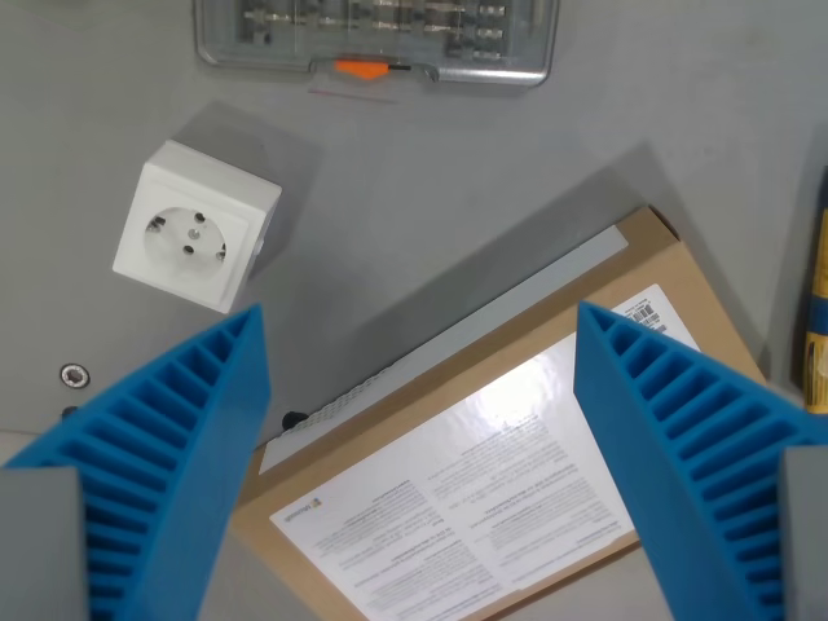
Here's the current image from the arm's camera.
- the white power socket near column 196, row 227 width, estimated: 63 mm.
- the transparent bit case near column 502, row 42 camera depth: 378 mm.
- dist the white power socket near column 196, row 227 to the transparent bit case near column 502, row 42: 178 mm.
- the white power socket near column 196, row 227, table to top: 50 mm.
